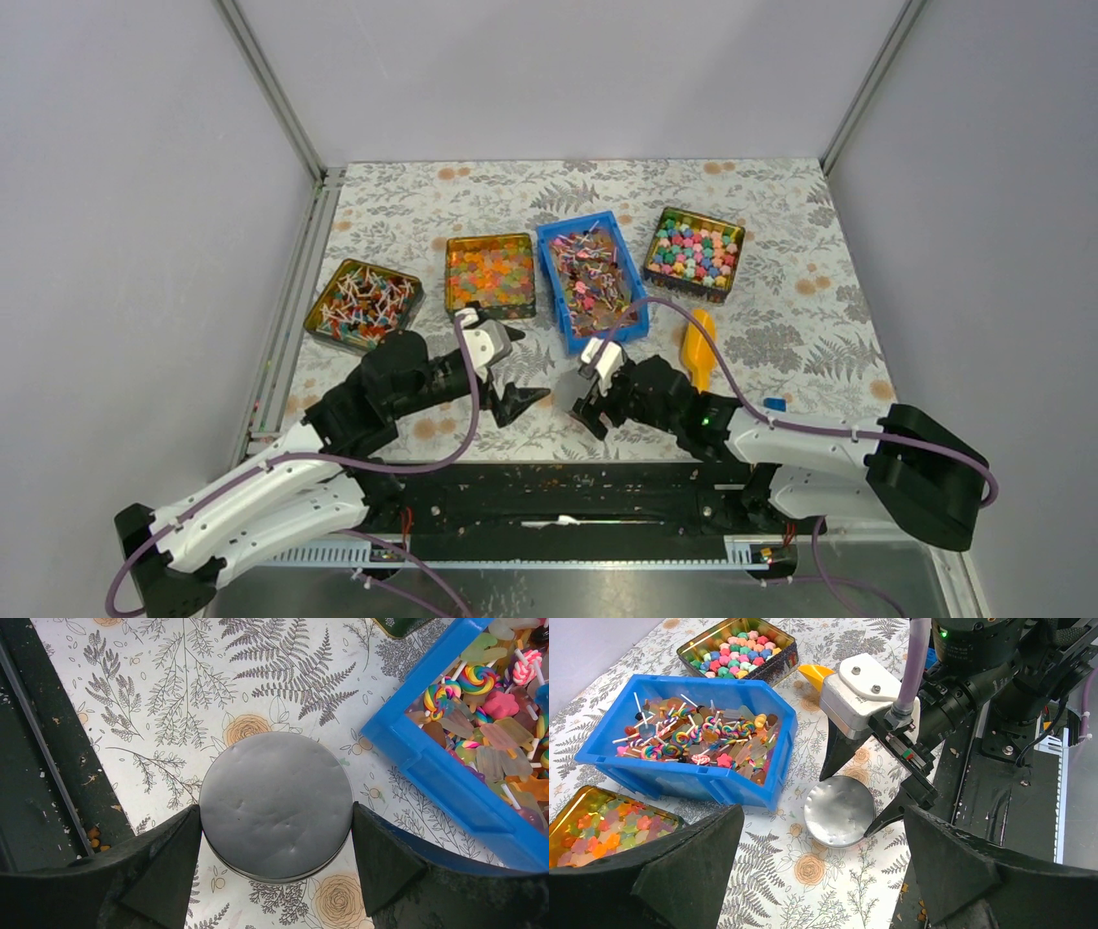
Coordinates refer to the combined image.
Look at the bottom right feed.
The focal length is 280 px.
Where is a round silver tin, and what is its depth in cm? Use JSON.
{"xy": [839, 811], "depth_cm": 32.4}
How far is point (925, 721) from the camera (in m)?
0.235
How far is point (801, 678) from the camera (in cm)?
53.7
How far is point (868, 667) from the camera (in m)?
0.181
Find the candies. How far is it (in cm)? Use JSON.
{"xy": [701, 738], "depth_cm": 41.4}
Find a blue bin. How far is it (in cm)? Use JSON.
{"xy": [698, 780], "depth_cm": 32.0}
